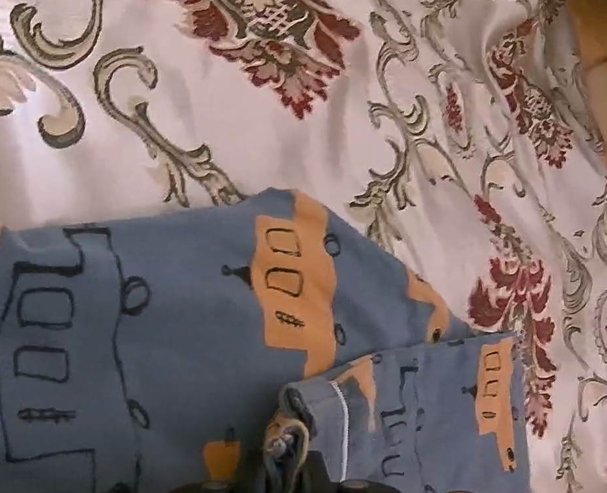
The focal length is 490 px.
### What is the Euclidean distance between point (x=33, y=175) and the cream bedspread at (x=212, y=54)?
11.8 cm

### Between the cream bedspread at (x=212, y=54) and point (x=522, y=64), what's closest to the camera?
the cream bedspread at (x=212, y=54)

### Let me check the distance from point (x=327, y=229) to point (x=224, y=135).
6.2 cm

### Which sits closer to the camera, point (x=33, y=175) or point (x=327, y=229), in this frame?
point (x=33, y=175)

### Need the closer of point (x=144, y=22) and point (x=551, y=339) to the camera.
point (x=144, y=22)

### What is the Euclidean distance between point (x=551, y=339) and point (x=144, y=22)?
40.1 cm

### Which has the lower depth value, point (x=11, y=474) or point (x=224, y=135)?
point (x=11, y=474)

### Tell me how far it is between point (x=11, y=474) and point (x=522, y=64).
62.2 cm

